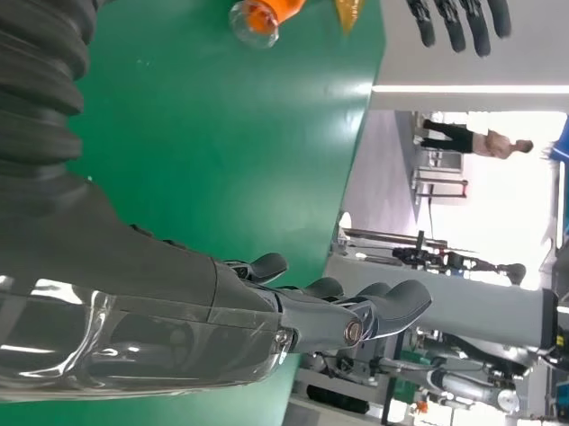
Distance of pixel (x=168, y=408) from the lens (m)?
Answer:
approximately 0.50 m
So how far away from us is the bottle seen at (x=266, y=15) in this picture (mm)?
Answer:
approximately 459 mm
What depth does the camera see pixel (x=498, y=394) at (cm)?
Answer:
approximately 154 cm
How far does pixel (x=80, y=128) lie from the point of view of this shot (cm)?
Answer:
approximately 35 cm
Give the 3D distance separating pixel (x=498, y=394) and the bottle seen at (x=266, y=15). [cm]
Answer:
approximately 173 cm
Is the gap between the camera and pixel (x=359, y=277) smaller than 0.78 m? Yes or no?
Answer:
no
